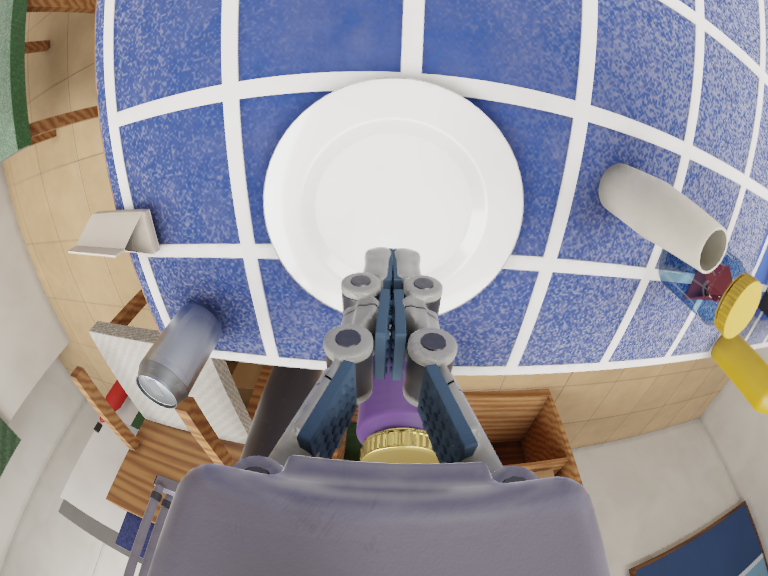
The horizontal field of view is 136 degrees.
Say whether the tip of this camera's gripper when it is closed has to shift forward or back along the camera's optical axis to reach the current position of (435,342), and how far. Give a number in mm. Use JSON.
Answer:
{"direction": "back", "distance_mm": 47}

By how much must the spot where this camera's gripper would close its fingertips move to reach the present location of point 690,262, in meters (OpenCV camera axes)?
(0.207, -0.017, 0.009)

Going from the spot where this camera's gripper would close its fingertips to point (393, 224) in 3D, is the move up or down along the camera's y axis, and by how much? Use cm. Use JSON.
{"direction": "up", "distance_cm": 5.4}

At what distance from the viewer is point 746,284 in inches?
6.31

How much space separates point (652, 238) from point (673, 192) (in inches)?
1.60

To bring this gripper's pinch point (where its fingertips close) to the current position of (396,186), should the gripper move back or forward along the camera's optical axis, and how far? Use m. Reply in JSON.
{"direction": "forward", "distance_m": 0.112}

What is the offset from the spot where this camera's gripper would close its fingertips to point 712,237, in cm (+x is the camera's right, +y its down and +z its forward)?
(23.6, -3.7, 0.5)

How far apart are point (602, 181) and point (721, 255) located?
0.132 metres

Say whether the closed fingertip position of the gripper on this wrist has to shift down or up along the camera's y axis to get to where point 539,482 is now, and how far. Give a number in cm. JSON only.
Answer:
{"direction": "down", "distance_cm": 3.5}

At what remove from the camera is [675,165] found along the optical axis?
0.721 feet

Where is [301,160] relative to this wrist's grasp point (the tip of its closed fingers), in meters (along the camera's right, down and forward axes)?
(-0.068, -0.100, 0.094)

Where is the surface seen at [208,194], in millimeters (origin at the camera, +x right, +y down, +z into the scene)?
(-165, -88, 263)

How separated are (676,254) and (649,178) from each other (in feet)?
0.226

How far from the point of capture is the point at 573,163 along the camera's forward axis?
234mm

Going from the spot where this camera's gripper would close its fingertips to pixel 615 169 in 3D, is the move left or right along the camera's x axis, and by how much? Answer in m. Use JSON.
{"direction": "right", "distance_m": 0.206}

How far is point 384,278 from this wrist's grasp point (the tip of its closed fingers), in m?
0.016

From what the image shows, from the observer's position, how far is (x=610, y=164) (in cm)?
23.2

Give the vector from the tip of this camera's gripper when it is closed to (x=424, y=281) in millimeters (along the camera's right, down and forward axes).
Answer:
(12, -2, -19)

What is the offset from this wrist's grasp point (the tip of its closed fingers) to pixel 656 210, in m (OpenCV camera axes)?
(0.197, -0.057, 0.033)

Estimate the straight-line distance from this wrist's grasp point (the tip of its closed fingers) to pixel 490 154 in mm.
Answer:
155
